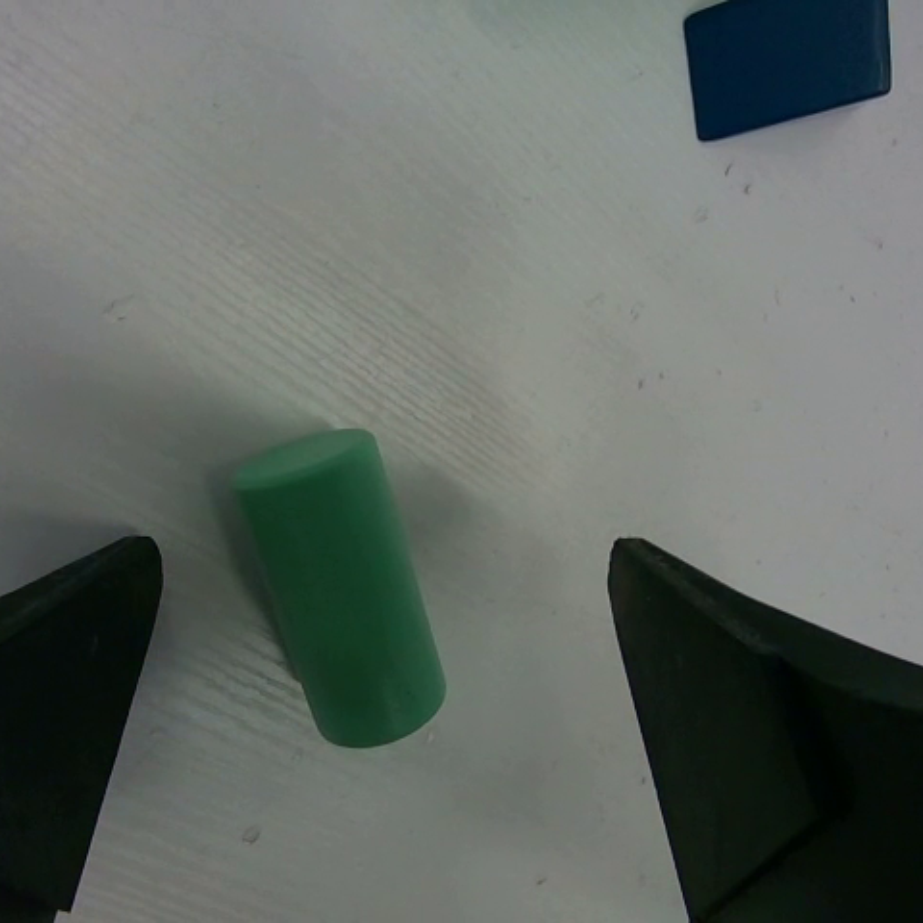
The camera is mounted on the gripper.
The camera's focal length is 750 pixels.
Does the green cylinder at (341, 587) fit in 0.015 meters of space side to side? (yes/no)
No

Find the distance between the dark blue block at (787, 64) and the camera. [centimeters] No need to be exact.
17 centimeters

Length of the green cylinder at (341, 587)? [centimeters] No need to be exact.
6 centimeters

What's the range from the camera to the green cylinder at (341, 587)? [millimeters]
138 millimeters

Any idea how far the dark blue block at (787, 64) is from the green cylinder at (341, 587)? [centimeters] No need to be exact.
16 centimeters

